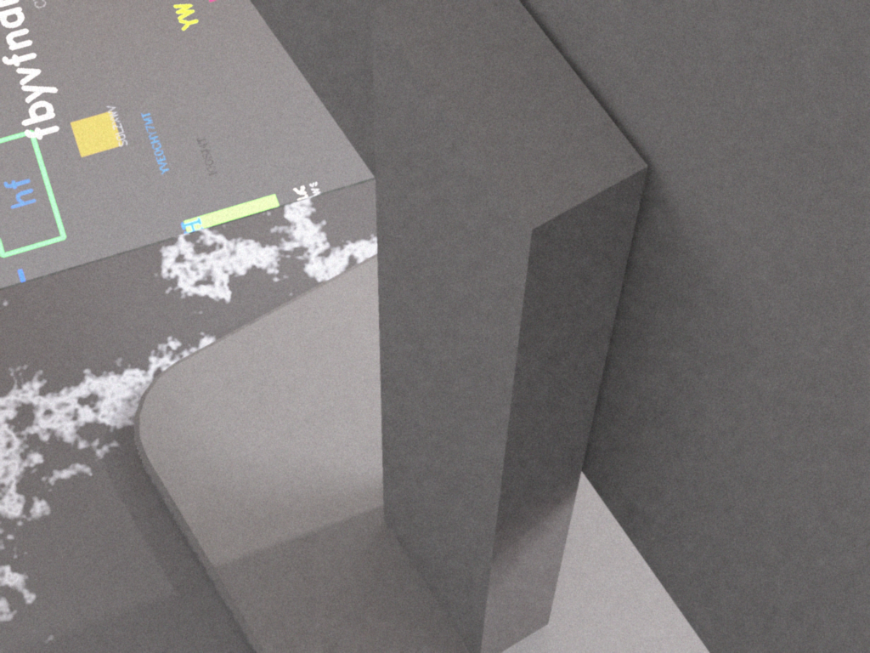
Can you tell me which is farther away, point (x=590, y=162) or point (x=177, y=493)? Reply in plain English.
Answer:
Comparing point (x=590, y=162) with point (x=177, y=493), the object at greater depth is point (x=177, y=493).
dist point (x=590, y=162) to point (x=602, y=370)? Reply in plain English.
Answer:
As the crow flies, point (x=590, y=162) to point (x=602, y=370) is 88 millimeters.
Given point (x=602, y=370) and point (x=372, y=358), return the one closer to the camera. Reply in plain English.
Answer:
In the comparison between point (x=602, y=370) and point (x=372, y=358), the closer to the camera is point (x=602, y=370).
How far away does point (x=579, y=561) sit from the point where this was shot? Reply in plain English.
Answer:
Point (x=579, y=561) has a depth from the camera of 604 millimeters.
Any idea how far point (x=177, y=493) is from point (x=169, y=485)? Reply in plain English.
Answer:
A straight line from point (x=177, y=493) to point (x=169, y=485) would be 4 millimeters long.
From the camera, how far is point (x=370, y=188)? Reply in plain English.
Answer:
Point (x=370, y=188) is at a depth of 673 millimeters.
